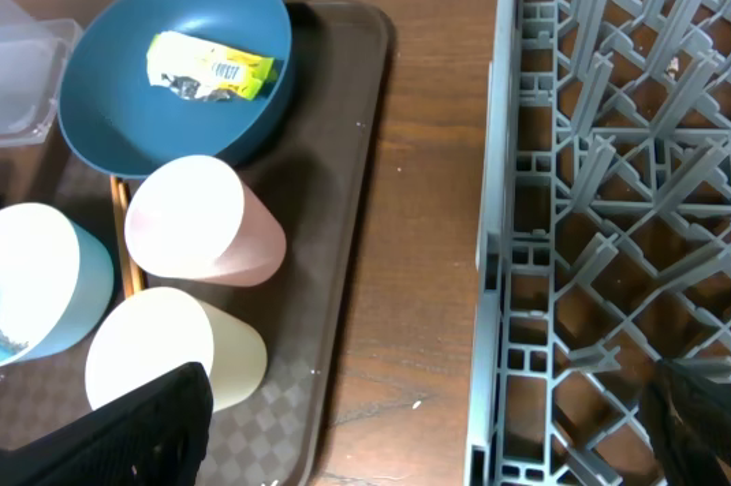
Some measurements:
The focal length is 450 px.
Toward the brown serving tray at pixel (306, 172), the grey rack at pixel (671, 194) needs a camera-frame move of 242 millimetres to the left, 26 millimetres up and 86 millimetres forward.
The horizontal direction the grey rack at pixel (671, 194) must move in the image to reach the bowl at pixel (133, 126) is left.
